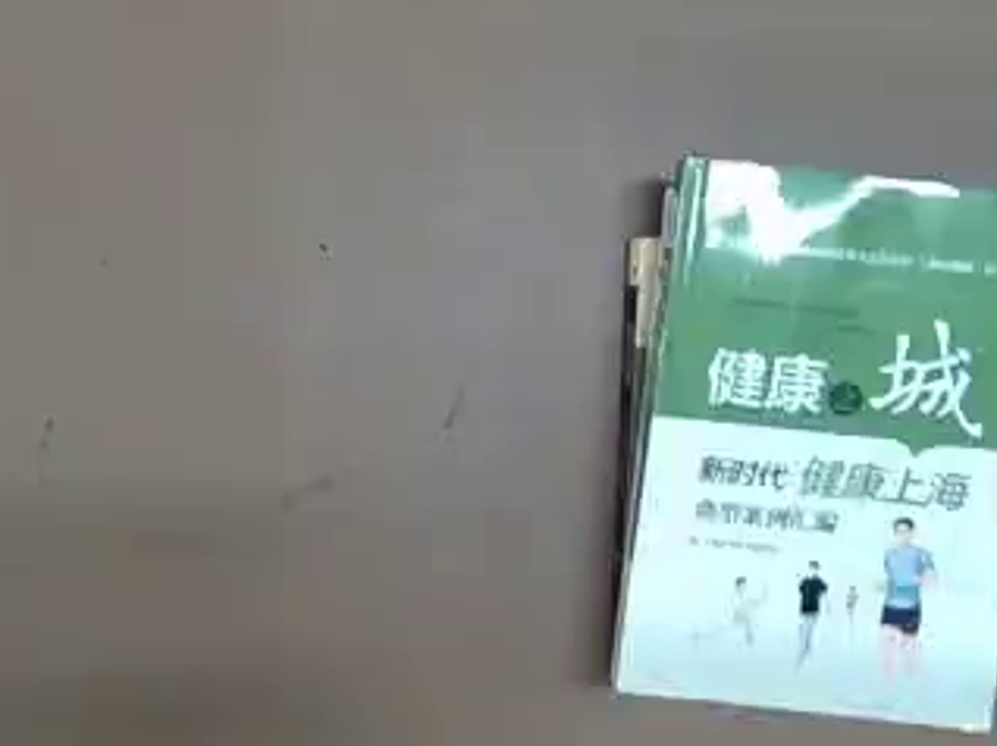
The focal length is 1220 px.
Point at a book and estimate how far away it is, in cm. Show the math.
Position in the image: (860, 321)
Edges: (810, 711), (873, 175)
Apparent span = √((873 - 810)² + (711 - 175)²) = 540 px
True span ≈ 23.9 cm
Distance from the camera = focal length · true span / apparent span = 1220 · 23.9 / 540 = 54.0 cm
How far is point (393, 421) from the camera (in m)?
0.576
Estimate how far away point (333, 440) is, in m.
0.578
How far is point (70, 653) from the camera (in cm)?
59.3
